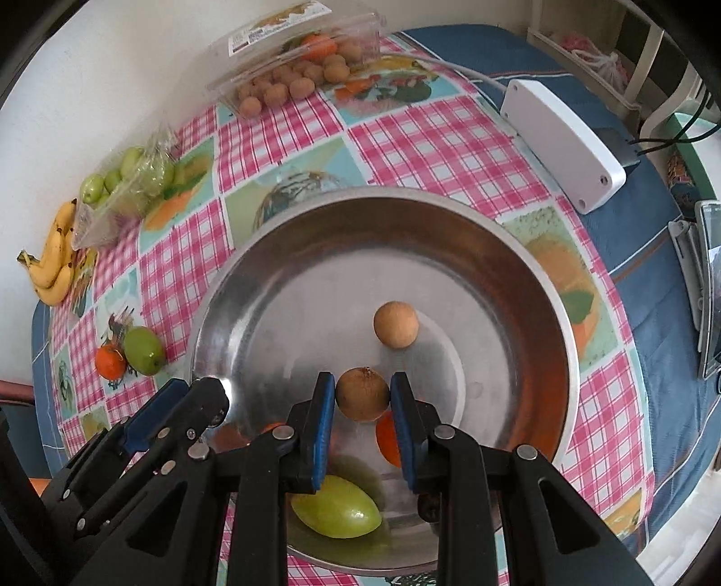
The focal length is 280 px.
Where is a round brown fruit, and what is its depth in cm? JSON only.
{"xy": [362, 393], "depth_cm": 11.9}
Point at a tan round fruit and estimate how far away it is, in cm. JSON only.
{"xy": [395, 325], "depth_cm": 14.6}
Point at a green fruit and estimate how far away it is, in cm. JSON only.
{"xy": [336, 514], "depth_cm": 12.3}
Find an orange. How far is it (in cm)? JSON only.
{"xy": [388, 440], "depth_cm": 12.9}
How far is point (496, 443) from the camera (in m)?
0.140
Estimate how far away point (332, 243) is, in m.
0.174
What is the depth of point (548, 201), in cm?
16.1
